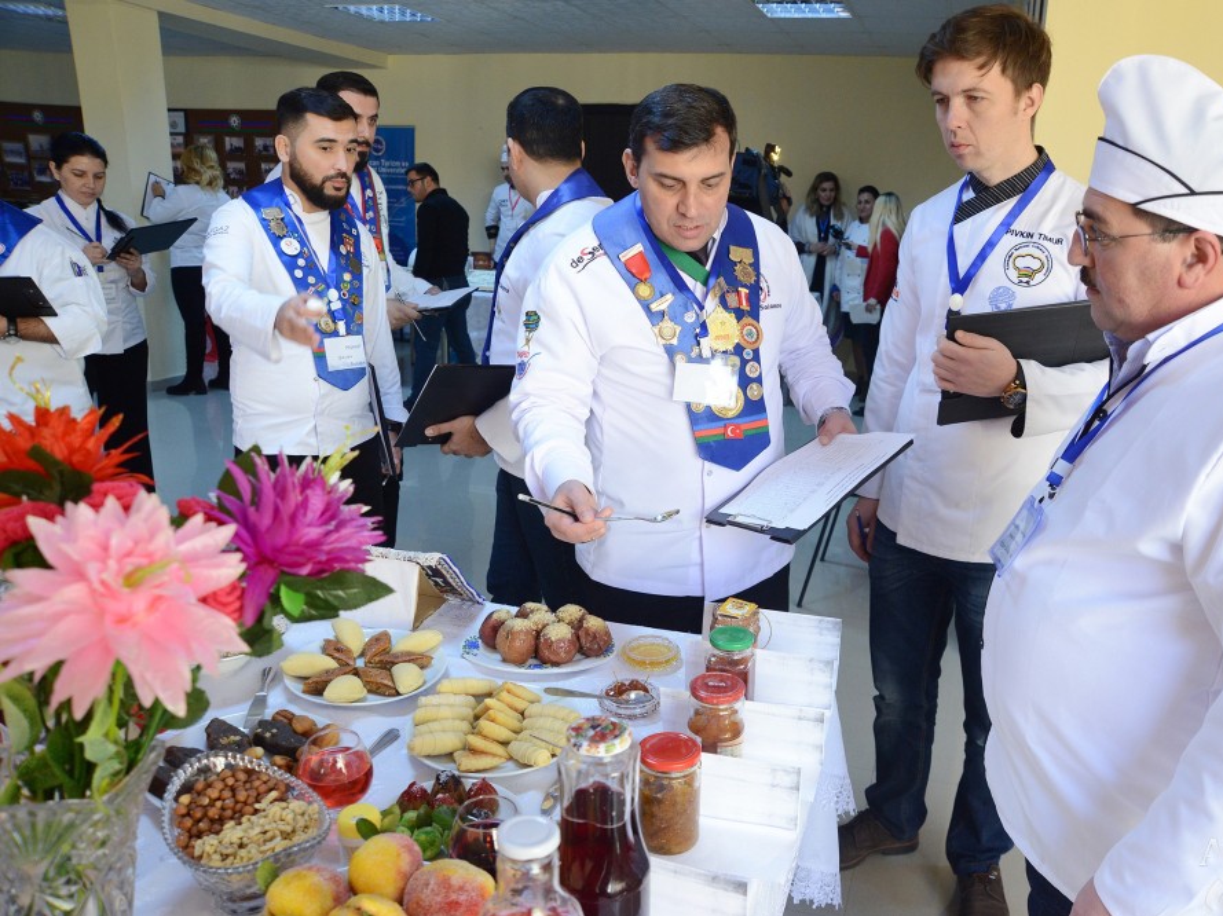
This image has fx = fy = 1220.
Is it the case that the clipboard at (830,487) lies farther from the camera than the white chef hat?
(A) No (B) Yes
B
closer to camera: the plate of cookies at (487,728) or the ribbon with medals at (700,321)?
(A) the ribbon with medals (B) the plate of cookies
B
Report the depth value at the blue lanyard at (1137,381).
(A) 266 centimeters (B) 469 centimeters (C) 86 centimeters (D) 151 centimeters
D
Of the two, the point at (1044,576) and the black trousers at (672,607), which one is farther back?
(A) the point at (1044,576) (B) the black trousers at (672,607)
B
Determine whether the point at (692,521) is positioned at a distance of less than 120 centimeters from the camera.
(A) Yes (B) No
B
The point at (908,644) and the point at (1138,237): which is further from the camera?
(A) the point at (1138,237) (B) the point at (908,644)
B
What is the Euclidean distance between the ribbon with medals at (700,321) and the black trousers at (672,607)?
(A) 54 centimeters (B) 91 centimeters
A
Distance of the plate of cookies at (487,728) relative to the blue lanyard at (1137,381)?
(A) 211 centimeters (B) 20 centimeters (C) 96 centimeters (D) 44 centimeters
C
